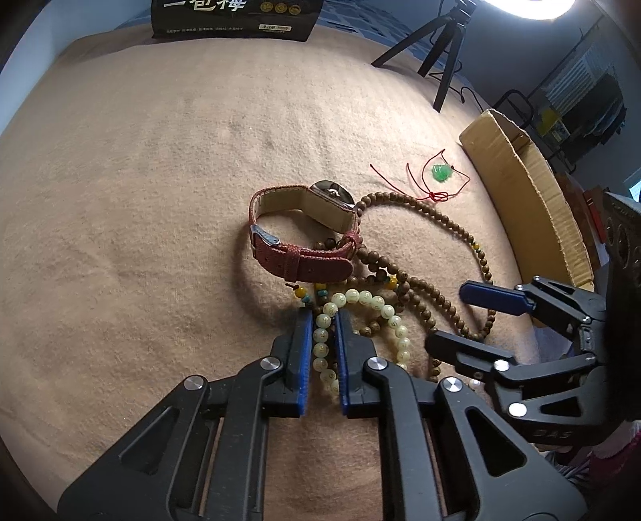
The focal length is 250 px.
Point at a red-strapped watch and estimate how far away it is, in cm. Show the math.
Position in the image: (325, 201)
Edges: (250, 241), (358, 227)
Apparent span = √((358 − 250)² + (241 − 227)²) = 109 px
Real span ≈ 5.2 cm
Distance from the camera = focal length × real span ÷ apparent span = 250 × 5.2 ÷ 109 = 11.9 cm
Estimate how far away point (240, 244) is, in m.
0.13
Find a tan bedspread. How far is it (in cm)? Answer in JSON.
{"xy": [134, 158], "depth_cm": 12.4}
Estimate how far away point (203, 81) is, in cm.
17.1
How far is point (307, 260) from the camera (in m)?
0.10
